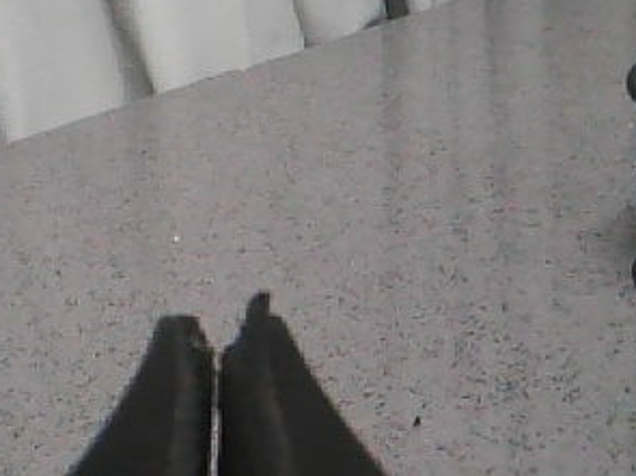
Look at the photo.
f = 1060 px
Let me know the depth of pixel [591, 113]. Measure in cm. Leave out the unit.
66.1
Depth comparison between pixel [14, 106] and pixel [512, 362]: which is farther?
pixel [14, 106]
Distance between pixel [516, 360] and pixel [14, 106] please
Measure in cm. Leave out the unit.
39.0
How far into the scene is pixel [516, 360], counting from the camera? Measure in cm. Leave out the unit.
45.6
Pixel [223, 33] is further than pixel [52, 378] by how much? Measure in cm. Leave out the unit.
29.0
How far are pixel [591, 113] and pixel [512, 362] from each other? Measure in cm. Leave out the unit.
25.6
